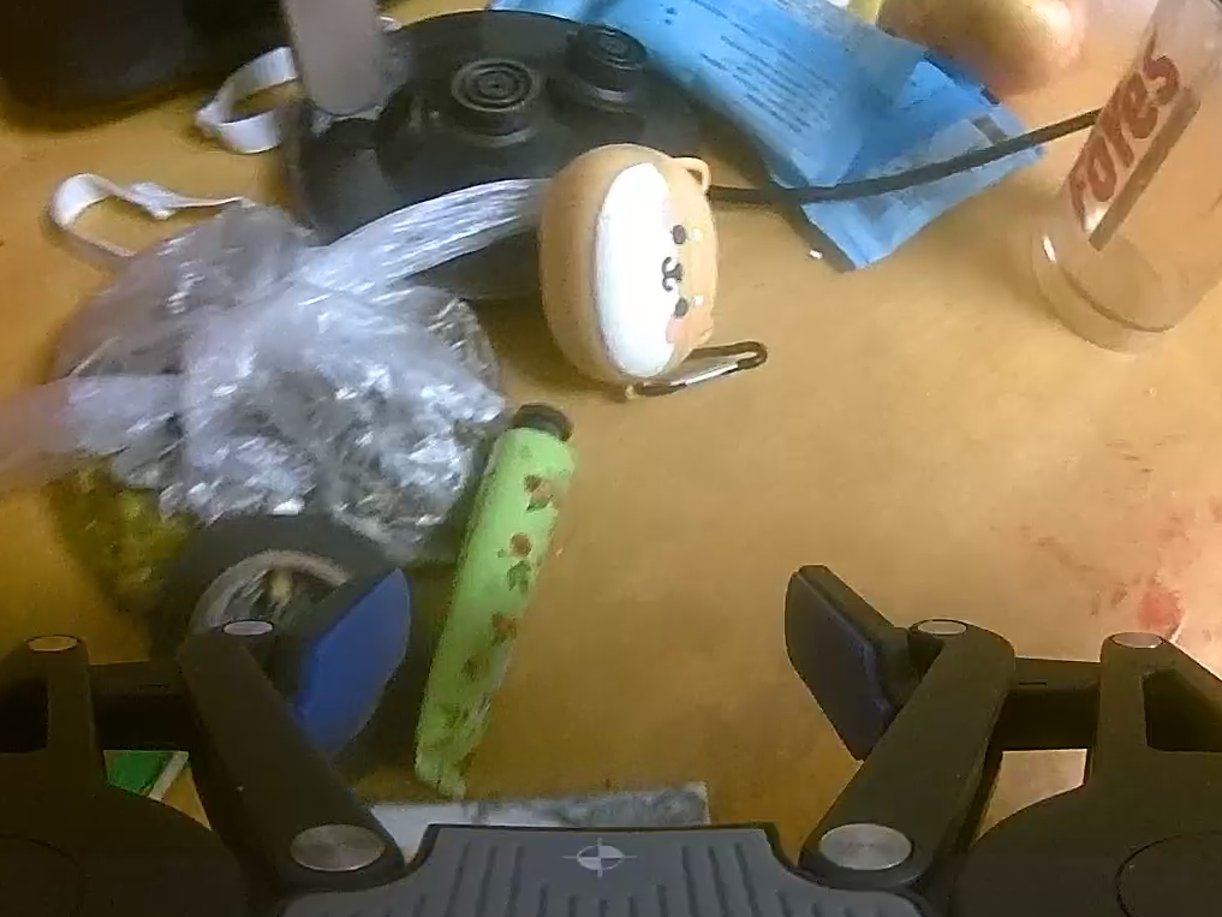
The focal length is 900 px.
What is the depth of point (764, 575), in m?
0.241
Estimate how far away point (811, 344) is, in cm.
28.3
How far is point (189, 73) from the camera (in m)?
0.313
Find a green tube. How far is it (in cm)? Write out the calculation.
Location: (522, 490)
Edge pixels: (453, 586), (524, 609)
Size in the image = √((524 − 453)² + (609 − 586)²) = 75 px
True size ≈ 1.8 cm
Depth = focal length × true size ÷ size in the image = 900 × 1.8 ÷ 75 = 21.6 cm
